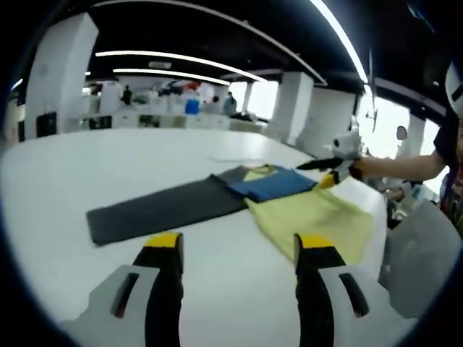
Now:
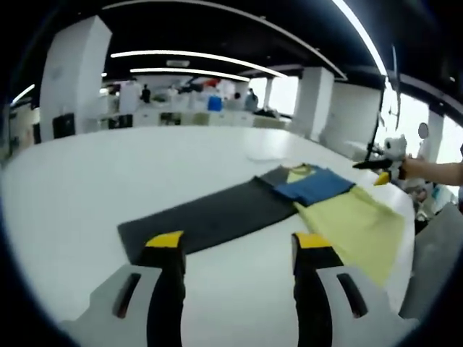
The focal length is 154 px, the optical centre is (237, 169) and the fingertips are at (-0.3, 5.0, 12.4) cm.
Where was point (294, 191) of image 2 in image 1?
[248, 189]
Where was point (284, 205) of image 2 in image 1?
[236, 201]
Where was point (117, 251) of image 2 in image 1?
[84, 239]
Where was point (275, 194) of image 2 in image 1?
[228, 191]
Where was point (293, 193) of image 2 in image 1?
[247, 190]
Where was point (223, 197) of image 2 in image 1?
[178, 192]
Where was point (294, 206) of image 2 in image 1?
[244, 202]
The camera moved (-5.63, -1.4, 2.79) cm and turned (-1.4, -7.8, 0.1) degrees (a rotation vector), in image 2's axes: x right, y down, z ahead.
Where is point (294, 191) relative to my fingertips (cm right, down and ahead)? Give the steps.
In image 1: (248, 189)
Lens distortion: too large to triangulate
Estimated depth ≈ 34.3 cm
Right of the camera ≈ 13.4 cm
Down from the camera ≈ 5.3 cm
Offset = (right, down, depth) - fingertips = (13.4, 5.3, 34.3) - (-0.3, 5.0, 12.4) = (13.7, 0.3, 21.9) cm
Between the fingers? no
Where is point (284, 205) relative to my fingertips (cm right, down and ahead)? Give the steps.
In image 1: (236, 201)
Lens distortion: too large to triangulate
Estimated depth ≈ 29.9 cm
Right of the camera ≈ 9.7 cm
Down from the camera ≈ 7.4 cm
Offset = (right, down, depth) - fingertips = (9.7, 7.4, 29.9) - (-0.3, 5.0, 12.4) = (10.0, 2.4, 17.5) cm
Between the fingers? no
